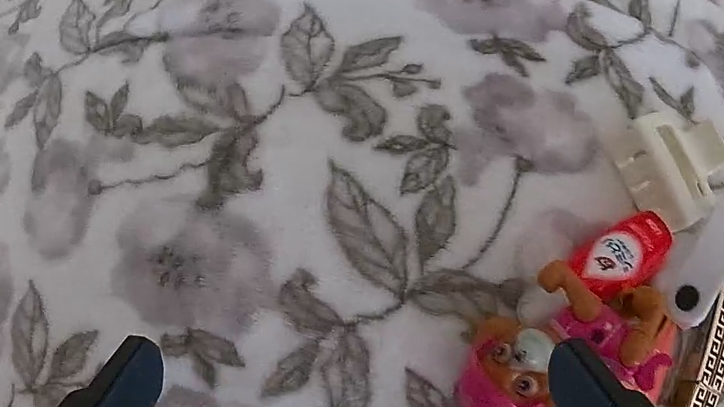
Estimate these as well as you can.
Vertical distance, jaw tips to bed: 4.7 cm
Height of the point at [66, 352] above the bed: 0.0 cm
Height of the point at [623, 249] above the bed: 1.9 cm
